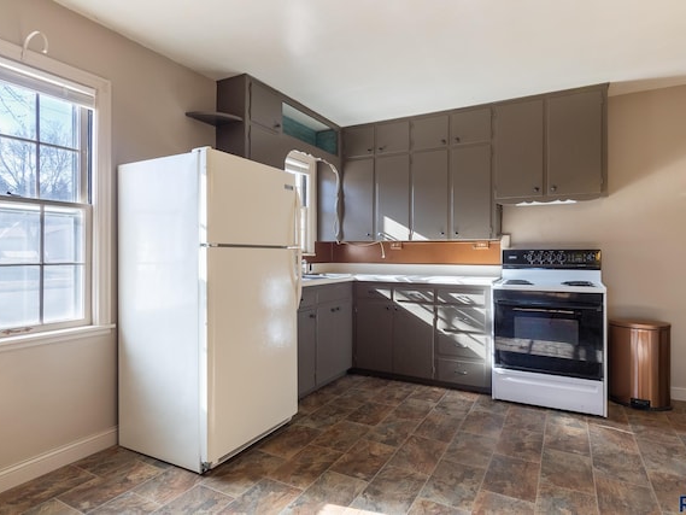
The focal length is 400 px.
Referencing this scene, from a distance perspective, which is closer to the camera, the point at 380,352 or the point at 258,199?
the point at 258,199

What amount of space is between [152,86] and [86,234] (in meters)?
1.07

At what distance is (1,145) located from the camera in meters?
2.05

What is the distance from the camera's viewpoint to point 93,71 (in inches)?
92.9

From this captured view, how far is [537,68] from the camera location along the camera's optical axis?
2839 mm

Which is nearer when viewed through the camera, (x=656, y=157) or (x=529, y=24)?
(x=529, y=24)

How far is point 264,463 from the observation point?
2241 mm

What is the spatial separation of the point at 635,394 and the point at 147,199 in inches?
142

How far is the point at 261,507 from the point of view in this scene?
73.2 inches

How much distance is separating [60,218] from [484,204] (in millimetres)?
3101

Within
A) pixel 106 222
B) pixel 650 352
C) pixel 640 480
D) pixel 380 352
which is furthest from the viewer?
pixel 380 352

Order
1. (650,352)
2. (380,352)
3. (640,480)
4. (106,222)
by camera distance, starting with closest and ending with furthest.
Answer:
(640,480), (106,222), (650,352), (380,352)

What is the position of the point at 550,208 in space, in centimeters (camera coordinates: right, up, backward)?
(183, 44, -353)

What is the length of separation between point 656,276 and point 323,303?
8.89 feet

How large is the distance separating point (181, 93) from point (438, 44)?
5.83 feet

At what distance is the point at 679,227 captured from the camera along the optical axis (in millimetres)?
3151

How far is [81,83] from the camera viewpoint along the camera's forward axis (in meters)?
2.29

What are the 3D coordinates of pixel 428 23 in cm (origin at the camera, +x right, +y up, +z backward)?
(49, 134, -230)

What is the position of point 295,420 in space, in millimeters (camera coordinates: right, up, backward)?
(-327, -1135, -2815)

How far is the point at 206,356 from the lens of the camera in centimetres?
209

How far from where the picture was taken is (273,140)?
10.5ft

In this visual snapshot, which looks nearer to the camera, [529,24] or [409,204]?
[529,24]

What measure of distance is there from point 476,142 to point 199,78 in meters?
2.33
